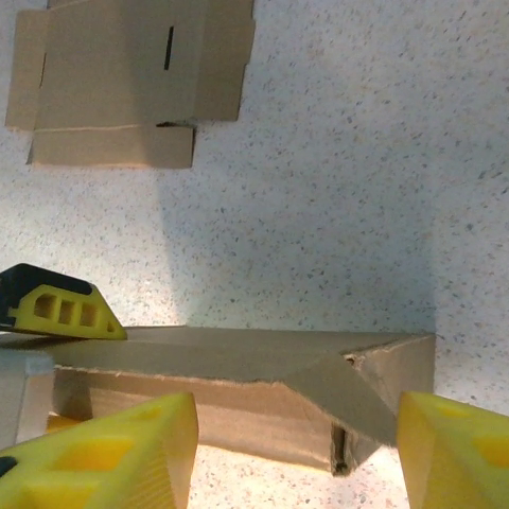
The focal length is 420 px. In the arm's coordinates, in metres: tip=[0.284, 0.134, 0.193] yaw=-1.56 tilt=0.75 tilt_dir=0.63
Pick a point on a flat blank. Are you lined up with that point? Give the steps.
Flat blank: pixel (130, 74)
Going straight down, the gripper lands at: (407, 361)
Offset right in the picture: about -0.264 m
Offset up in the picture: about 0.248 m
Picture right, in the arm's axes = (cos(yaw), sin(yaw)) = (cos(-1.56), sin(-1.56)) = (0.011, -1.000)
Picture up, in the arm's axes = (-sin(yaw), cos(yaw)) = (1.000, 0.011)
Move = offset right * picture right + offset up * picture up = -0.264 * (0.011, -1.000) + 0.248 * (1.000, 0.011) = (0.245, 0.267) m
Goal = tip + move = (0.284, 0.134) + (0.245, 0.267) = (0.529, 0.401) m
Distance to move = sqrt(0.245^2 + 0.267^2) = 0.362 m
Lined up (within 0.02 m)? 0.362 >= 0.02, so no
